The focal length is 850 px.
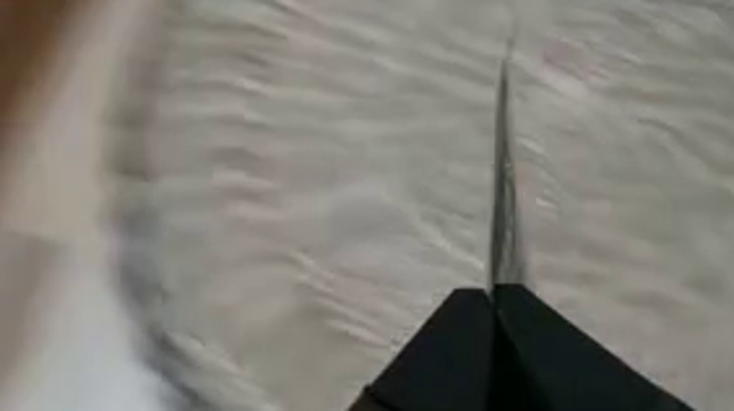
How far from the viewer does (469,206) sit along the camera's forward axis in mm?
314

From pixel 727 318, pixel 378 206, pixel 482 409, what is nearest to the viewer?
pixel 482 409

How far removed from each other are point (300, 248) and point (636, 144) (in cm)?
13.2

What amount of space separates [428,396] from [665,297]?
239 mm

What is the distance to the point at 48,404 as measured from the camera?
0.31 metres

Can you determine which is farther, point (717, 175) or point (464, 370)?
point (717, 175)

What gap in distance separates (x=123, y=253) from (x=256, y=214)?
53 mm

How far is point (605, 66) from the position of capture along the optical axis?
0.33 m

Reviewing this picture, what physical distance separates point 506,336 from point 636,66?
261 millimetres

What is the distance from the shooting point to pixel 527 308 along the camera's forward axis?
0.10 meters

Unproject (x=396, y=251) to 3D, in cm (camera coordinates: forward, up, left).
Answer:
(31.2, -1.7, -1.1)

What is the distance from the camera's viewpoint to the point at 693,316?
0.29 meters

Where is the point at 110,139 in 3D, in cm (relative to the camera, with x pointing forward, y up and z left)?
(35.2, 2.7, 10.4)

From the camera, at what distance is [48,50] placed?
0.37 meters

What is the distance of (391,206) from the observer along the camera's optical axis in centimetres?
31.9

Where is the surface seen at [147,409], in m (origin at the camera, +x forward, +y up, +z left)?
(0.305, -0.072, 0.077)

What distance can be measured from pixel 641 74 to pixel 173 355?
0.21 metres

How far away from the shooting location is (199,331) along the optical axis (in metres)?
0.31

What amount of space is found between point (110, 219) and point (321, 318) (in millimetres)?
95

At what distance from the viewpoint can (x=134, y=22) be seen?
374 mm

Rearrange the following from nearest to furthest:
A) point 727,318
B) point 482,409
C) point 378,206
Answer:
point 482,409 < point 727,318 < point 378,206

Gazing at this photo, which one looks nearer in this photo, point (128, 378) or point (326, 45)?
point (128, 378)

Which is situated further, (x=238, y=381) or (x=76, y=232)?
(x=76, y=232)
